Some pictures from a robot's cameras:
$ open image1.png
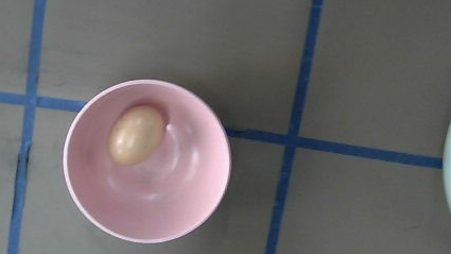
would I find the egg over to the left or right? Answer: left
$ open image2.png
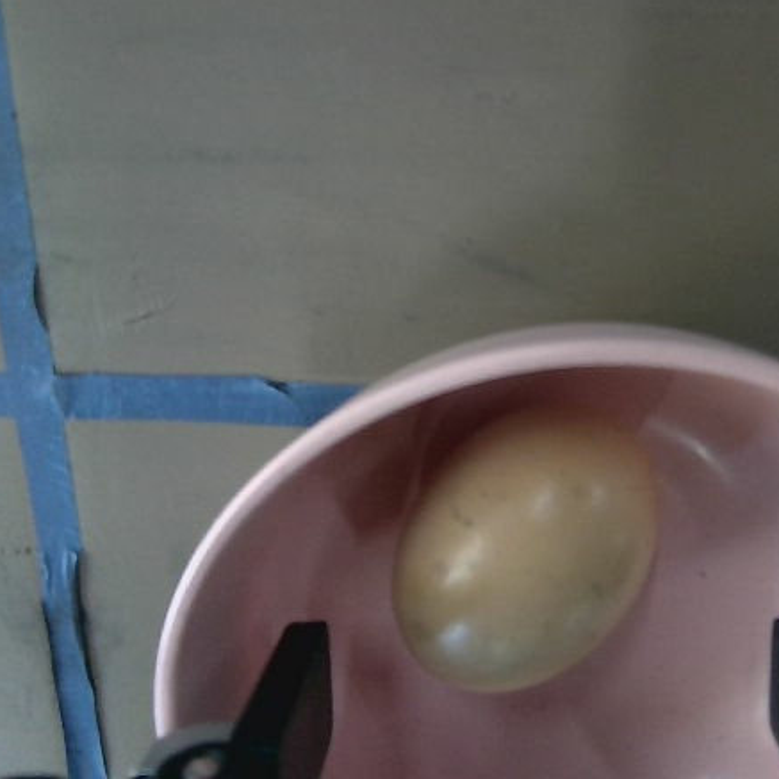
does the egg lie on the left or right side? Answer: right
